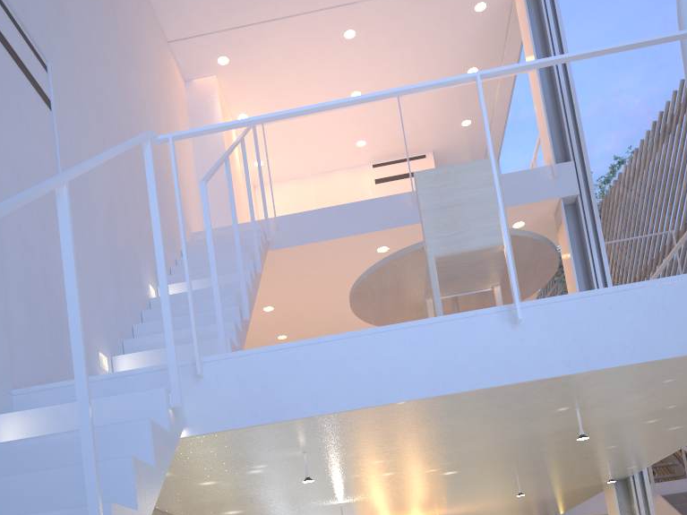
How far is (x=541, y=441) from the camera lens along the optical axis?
2.10 metres

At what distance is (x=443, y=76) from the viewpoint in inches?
191

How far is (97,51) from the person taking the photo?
115 inches

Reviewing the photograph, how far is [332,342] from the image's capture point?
5.14 feet

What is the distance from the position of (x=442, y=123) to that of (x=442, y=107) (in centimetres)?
16

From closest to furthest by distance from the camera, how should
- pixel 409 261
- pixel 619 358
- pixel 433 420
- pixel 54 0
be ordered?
pixel 619 358, pixel 433 420, pixel 409 261, pixel 54 0

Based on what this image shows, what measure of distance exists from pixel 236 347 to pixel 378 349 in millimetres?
865

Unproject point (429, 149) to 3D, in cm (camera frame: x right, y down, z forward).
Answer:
(57, -66, 544)

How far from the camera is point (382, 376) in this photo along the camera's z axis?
153 cm

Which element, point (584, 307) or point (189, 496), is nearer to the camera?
point (584, 307)

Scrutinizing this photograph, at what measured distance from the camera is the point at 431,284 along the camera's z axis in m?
1.77

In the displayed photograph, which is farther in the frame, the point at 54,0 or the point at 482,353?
the point at 54,0

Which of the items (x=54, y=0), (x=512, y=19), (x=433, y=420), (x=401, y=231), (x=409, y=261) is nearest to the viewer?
(x=433, y=420)

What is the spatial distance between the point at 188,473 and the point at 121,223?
1.13 metres

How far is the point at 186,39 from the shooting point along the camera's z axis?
4289mm

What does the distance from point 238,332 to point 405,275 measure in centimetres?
59

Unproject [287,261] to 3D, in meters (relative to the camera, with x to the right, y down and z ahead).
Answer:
(-0.28, 0.03, 3.89)

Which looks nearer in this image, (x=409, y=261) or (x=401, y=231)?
(x=409, y=261)

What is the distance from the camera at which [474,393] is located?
152cm

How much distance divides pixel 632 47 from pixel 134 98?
2105 mm

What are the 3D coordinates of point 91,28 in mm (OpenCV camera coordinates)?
(-858, -728, 2928)

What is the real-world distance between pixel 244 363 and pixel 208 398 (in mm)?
106

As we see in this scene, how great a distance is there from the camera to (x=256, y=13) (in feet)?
13.8
